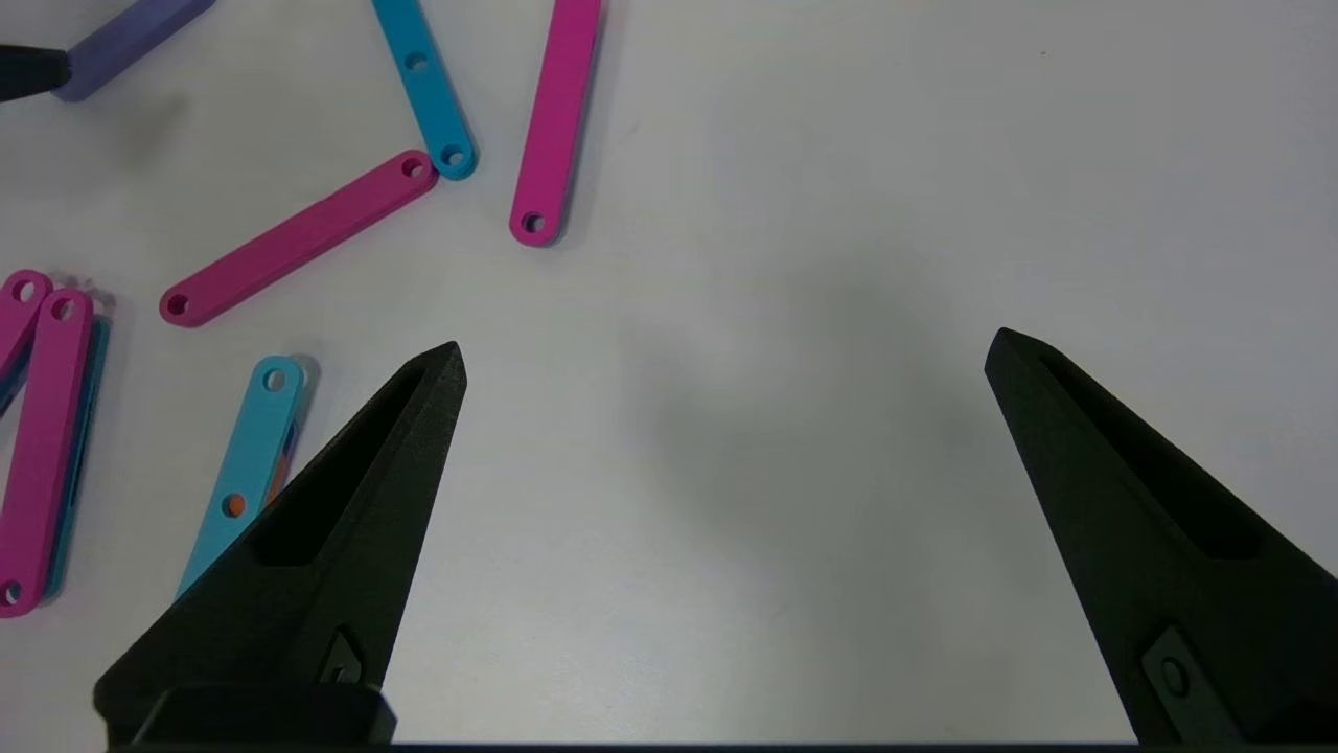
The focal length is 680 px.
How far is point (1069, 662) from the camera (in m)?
0.243
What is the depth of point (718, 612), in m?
0.252
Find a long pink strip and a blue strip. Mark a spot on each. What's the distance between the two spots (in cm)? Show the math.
Long pink strip: pixel (35, 489), depth ≈ 26.3 cm
Blue strip: pixel (453, 165), depth ≈ 28.7 cm
Difference in the image plane ≈ 20.5 cm
Depth difference = 28.7 - 26.3 = 2.4 cm
Straight-line distance = √(difference in the image plane² + depth difference²) = √(20.5² + 2.4²) = 20.6 cm
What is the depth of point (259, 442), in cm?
26.3
